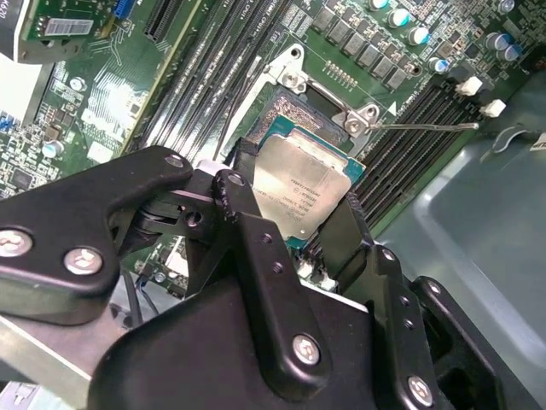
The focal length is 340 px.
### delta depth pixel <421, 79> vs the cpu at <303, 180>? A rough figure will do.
Close to 5 cm.

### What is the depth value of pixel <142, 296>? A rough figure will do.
Its depth is about 25 cm.

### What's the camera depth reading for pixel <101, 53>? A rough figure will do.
The depth is 19 cm.

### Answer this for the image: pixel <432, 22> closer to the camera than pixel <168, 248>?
Yes

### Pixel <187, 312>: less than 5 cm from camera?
No

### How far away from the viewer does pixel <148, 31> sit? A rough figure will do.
About 17 cm.

